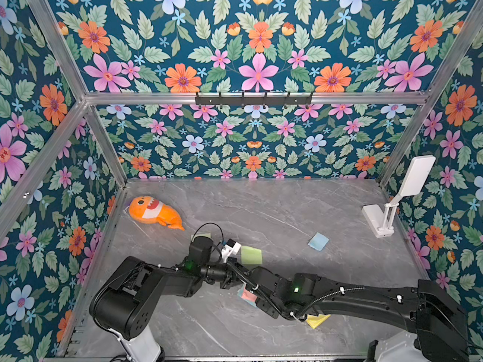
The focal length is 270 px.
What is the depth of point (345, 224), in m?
1.080
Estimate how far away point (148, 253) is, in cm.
99.4
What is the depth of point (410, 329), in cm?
44.8
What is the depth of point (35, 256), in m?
0.762
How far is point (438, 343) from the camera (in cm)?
41.6
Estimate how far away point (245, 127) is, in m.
1.067
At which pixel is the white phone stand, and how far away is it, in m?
(385, 227), 1.028 m
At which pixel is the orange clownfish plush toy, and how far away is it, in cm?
(148, 209), 101.7 cm
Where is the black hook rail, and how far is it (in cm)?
(220, 100), 94.0 cm
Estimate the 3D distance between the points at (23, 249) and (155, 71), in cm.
64.9
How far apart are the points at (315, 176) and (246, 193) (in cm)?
34.1
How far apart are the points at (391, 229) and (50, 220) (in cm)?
116.0
